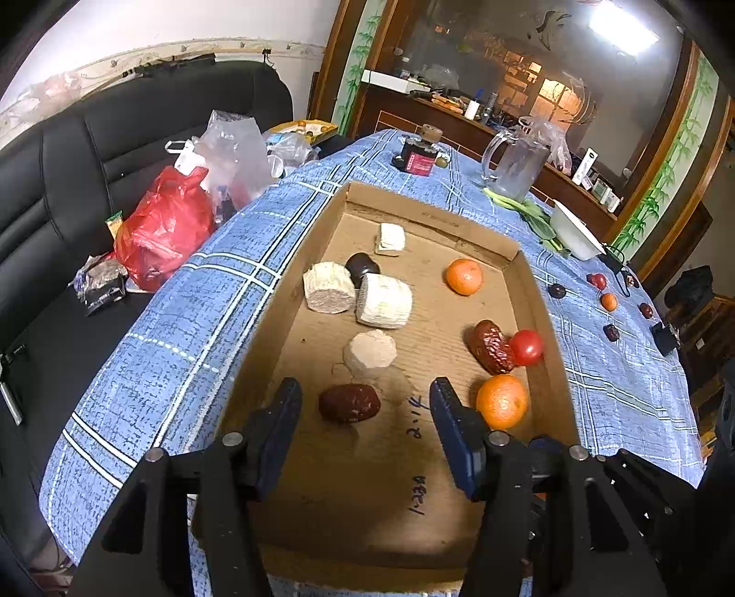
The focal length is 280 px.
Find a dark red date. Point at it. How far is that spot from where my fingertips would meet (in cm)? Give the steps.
Where the fingertips would meet: pixel (365, 382), depth ≈ 13.1 cm
Dark red date: pixel (350, 403), depth ≈ 13.7 cm
Ahead = object depth − fingertip depth = 13.7 − 13.1 = 0.6 cm
Right of the fingertips ≈ -0.8 cm
Down from the fingertips ≈ 1.3 cm
Total distance = √(ahead² + right² + down²) = √(0.6² + (-0.8)² + 1.3²) = 1.6 cm
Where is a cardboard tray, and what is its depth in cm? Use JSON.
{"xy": [312, 249], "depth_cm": 20.2}
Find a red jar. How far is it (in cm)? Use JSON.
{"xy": [418, 159], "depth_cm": 39.4}
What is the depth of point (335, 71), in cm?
102.6
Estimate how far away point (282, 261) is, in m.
0.206
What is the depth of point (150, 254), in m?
0.434
